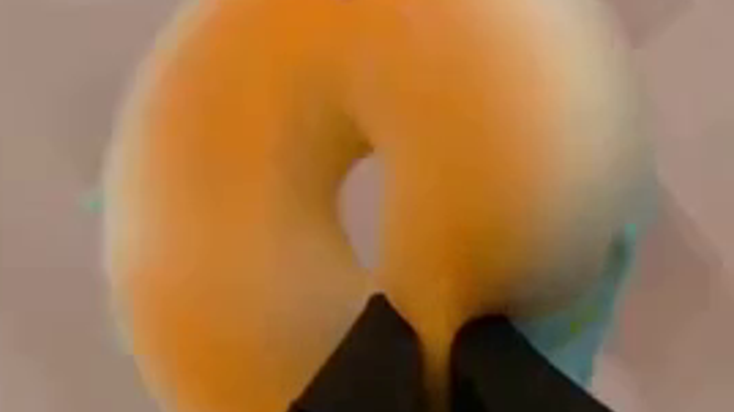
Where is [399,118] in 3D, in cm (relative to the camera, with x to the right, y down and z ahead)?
(0.4, -1.1, 10.8)

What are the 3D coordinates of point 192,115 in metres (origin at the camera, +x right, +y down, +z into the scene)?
(-0.023, -0.012, 0.118)

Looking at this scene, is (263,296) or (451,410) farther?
(263,296)

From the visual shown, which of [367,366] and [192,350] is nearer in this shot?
[367,366]

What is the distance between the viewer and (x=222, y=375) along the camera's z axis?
0.115m

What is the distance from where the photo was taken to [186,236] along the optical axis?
0.117 m

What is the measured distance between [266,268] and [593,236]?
4.1 cm

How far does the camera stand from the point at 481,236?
102 millimetres

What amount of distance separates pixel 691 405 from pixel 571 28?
220 mm

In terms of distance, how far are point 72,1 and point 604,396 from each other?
211 millimetres

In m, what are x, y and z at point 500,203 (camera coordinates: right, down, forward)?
(0.015, 0.000, 0.103)

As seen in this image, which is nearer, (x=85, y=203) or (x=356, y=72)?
(x=356, y=72)

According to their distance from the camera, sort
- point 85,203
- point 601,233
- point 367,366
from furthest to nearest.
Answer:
1. point 85,203
2. point 601,233
3. point 367,366

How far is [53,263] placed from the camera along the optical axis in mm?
278

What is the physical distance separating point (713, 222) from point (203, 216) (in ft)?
0.716

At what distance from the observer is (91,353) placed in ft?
0.921

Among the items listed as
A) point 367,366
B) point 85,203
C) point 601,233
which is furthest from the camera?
point 85,203

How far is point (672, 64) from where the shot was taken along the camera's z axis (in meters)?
0.284

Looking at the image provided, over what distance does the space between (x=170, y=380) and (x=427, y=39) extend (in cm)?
5.6

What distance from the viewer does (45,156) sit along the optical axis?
0.902 feet

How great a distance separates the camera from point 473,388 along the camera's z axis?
0.266 ft

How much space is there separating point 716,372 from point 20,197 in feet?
0.757

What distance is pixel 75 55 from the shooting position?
27.3cm
